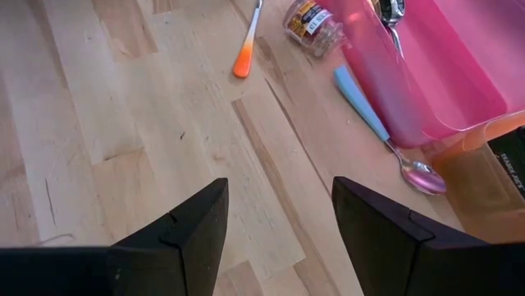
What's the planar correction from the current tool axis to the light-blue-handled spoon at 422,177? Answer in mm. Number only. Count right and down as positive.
(138, 57)
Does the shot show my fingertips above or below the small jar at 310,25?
below
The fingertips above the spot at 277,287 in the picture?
yes
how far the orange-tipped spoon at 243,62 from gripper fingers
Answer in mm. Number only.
197
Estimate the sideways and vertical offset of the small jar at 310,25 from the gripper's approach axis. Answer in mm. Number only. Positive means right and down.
(38, -74)
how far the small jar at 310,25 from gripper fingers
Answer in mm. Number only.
210
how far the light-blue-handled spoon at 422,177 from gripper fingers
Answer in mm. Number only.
195
